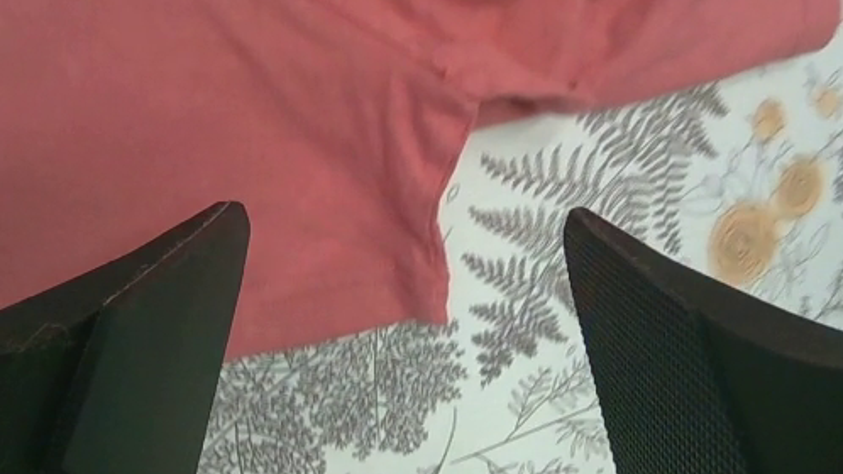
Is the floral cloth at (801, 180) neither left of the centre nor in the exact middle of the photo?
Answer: yes
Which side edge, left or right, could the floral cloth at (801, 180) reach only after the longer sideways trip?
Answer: left
